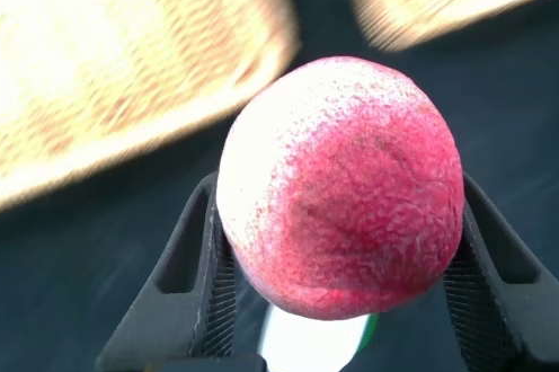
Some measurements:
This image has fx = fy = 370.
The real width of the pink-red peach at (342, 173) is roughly 6.3 centimeters.
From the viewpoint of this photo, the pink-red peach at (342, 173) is 8.1 centimeters away.
